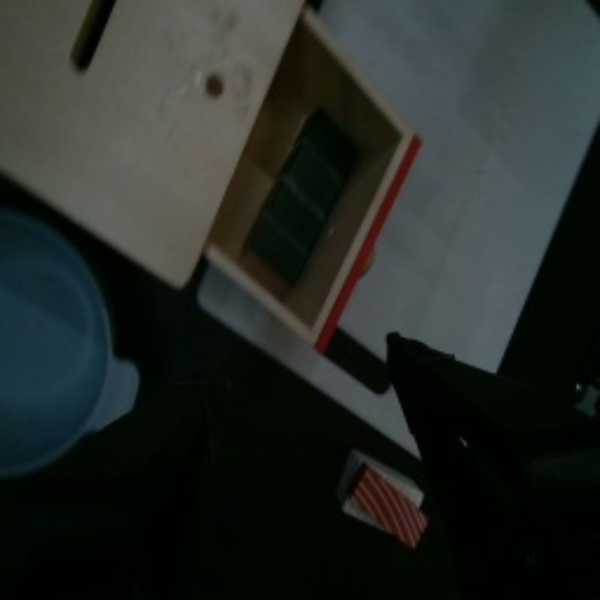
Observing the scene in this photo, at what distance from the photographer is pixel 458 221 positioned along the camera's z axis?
0.992ft

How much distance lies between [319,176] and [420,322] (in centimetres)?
14.2

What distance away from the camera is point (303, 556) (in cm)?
31.6

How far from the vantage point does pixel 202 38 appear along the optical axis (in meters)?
0.151

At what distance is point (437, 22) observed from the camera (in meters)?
0.275

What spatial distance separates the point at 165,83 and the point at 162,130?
0.014m

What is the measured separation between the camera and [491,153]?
0.299 metres

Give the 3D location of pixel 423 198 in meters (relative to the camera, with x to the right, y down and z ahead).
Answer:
(0.097, -0.063, 0.294)

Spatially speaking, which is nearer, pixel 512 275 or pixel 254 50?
pixel 254 50

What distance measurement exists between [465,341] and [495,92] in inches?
6.11

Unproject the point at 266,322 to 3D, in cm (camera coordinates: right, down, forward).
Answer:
(-2.7, 1.1, 28.0)

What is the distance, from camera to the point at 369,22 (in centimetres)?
26.5

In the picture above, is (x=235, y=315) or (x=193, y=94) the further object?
(x=235, y=315)

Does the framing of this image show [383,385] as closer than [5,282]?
No

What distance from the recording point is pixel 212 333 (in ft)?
0.884

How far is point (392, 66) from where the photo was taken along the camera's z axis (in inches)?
10.75

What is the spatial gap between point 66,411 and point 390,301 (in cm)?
23.8

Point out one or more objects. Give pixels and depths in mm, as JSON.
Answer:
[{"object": "red-fronted drawer", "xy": [317, 200], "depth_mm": 223}]
